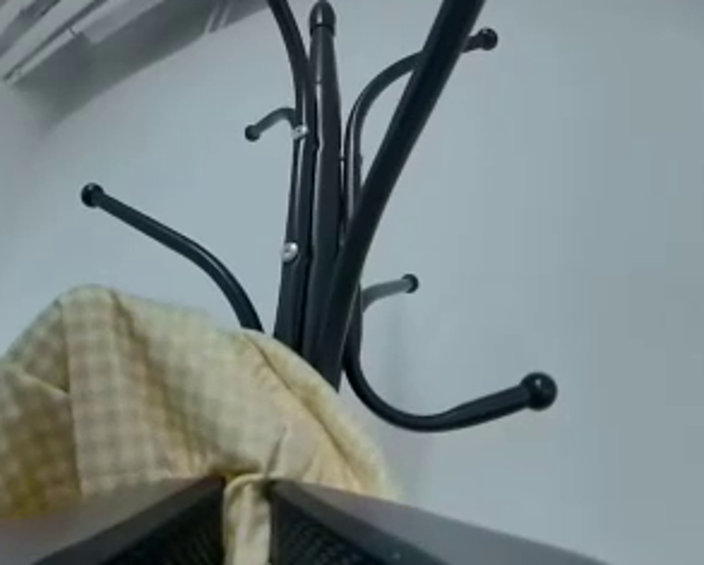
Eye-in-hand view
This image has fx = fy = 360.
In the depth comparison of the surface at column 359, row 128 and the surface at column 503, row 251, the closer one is the surface at column 359, row 128.
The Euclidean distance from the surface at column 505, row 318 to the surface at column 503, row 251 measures 11 centimeters.
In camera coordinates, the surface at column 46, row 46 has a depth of 105 centimeters.
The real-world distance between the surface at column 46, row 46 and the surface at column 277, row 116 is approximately 165 centimeters.
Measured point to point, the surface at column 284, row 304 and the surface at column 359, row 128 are 16 centimeters apart.
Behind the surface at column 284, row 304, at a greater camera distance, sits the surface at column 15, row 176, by 96 centimeters.
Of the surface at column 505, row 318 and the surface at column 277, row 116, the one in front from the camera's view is the surface at column 277, row 116.
